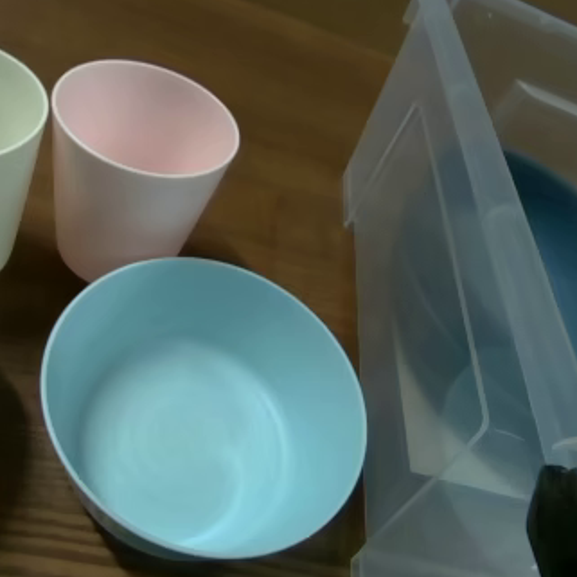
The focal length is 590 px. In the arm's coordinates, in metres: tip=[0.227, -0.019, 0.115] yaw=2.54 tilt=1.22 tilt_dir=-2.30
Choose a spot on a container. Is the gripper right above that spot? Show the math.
Container: pixel (509, 81)
Going straight down, the gripper lands: below the image
Error right in the image ≈ 0.179 m
Error up in the image ≈ 0.301 m
Image right, in the arm's axes = (cos(yaw), sin(yaw)) = (cos(2.54), sin(2.54)) = (-0.824, 0.566)
Image up, in the arm's axes = (-sin(yaw), cos(yaw)) = (-0.566, -0.824)
Move = error right × image right + error up × image up = 0.179 × (-0.824, 0.566) + 0.301 × (-0.566, -0.824) = (-0.318, -0.147) m
Target = tip + move = (0.227, -0.019) + (-0.318, -0.147) = (-0.091, -0.166) m
Length of the move = √((-0.318)² + (-0.147)²) = 0.350 m
Lined up (within 0.02 m)? 0.350 ≥ 0.02, so no
